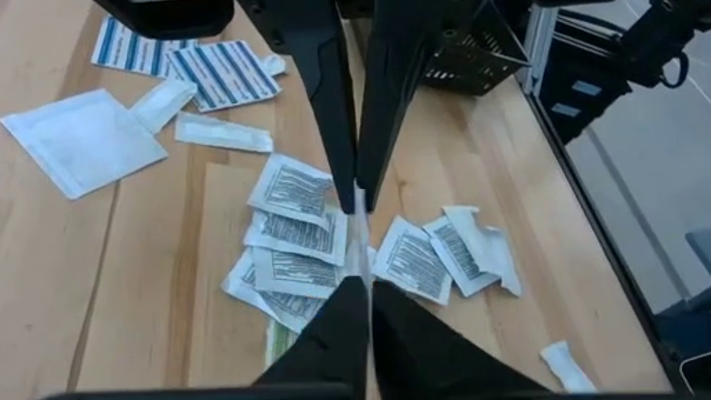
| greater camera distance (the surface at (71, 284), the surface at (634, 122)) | surface at (634, 122) |
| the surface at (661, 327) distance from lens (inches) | 13.4 |
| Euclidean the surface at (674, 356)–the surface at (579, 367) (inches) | 3.4 |
